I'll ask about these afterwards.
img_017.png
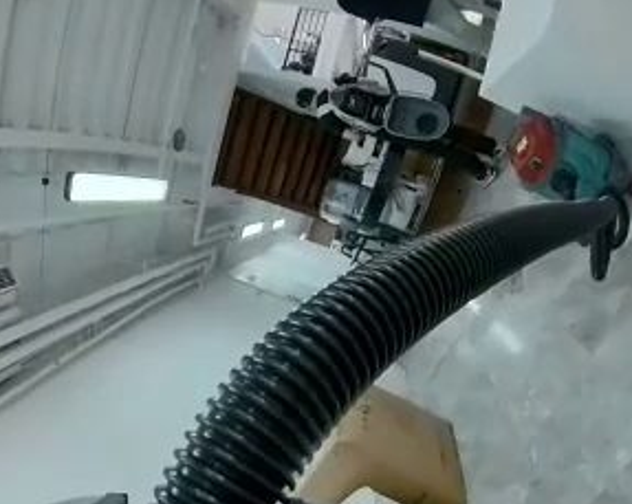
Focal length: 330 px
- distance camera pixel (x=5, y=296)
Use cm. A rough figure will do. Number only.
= 141
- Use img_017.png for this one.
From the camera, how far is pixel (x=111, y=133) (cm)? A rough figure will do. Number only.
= 234
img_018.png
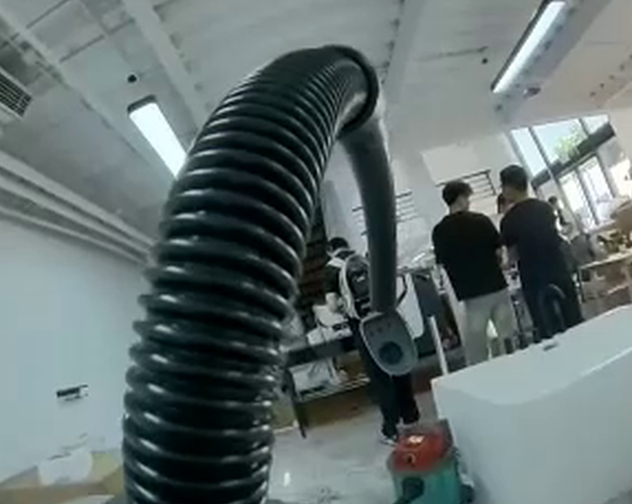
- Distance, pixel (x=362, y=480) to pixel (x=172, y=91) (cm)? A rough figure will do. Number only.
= 291
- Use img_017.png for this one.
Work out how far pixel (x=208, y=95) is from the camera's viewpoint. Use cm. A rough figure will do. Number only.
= 356
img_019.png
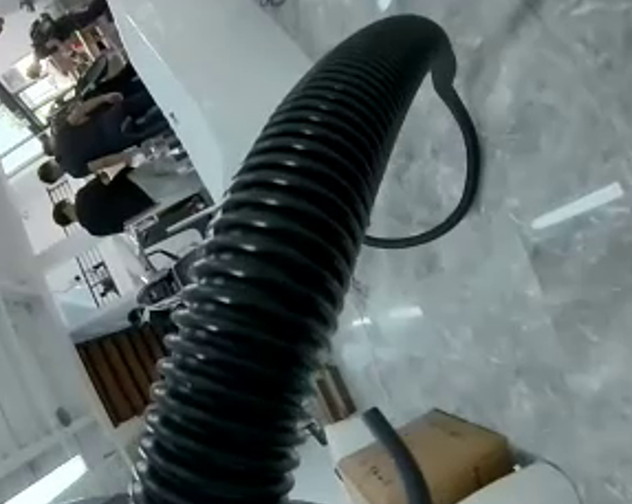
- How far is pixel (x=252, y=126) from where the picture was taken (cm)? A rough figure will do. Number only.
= 134
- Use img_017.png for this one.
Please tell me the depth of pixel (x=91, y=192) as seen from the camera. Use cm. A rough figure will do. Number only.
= 186
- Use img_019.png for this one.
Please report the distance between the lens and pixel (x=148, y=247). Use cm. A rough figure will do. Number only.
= 394
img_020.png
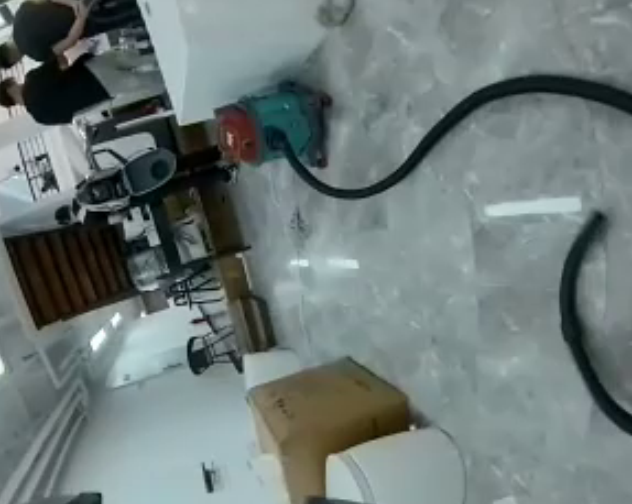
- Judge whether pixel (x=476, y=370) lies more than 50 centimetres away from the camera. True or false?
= true
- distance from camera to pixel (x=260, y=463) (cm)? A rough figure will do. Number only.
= 147
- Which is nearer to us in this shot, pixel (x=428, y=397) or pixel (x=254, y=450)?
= pixel (x=428, y=397)
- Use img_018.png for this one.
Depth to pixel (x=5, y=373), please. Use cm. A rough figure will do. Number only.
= 137
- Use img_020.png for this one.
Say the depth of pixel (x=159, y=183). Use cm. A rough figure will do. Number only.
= 249
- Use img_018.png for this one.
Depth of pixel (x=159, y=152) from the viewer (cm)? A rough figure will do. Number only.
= 225
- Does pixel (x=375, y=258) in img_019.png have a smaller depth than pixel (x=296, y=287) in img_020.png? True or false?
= true
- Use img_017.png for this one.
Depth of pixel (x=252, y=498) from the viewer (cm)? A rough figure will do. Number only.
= 8
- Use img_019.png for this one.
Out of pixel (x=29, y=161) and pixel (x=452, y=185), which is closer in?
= pixel (x=452, y=185)
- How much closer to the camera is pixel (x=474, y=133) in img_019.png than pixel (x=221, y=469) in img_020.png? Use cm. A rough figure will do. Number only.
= 117
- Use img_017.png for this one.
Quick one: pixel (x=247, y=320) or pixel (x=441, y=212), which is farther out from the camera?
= pixel (x=247, y=320)
